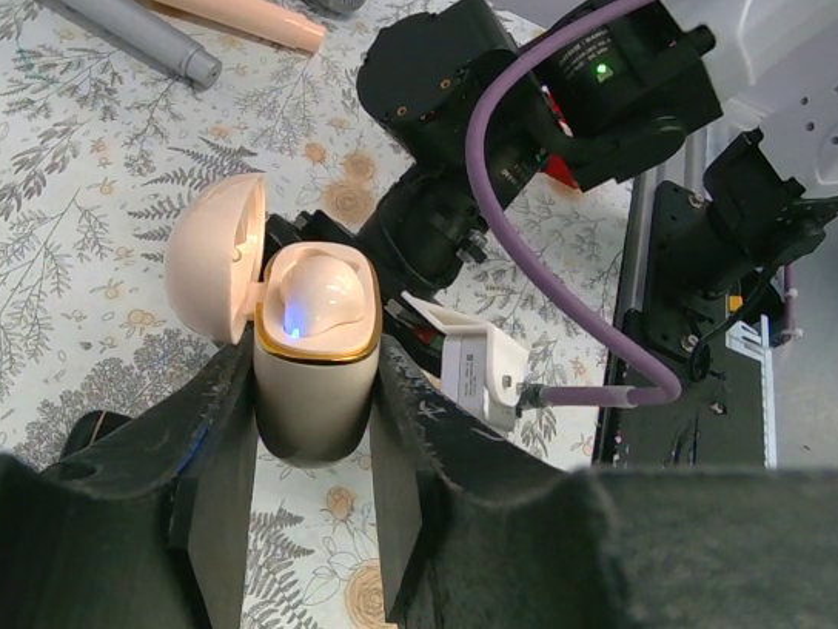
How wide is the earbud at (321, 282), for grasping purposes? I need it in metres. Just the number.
0.014

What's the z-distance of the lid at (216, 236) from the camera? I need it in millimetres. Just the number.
114

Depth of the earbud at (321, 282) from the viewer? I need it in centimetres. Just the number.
11.4

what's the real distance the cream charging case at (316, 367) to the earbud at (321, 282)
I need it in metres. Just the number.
0.015

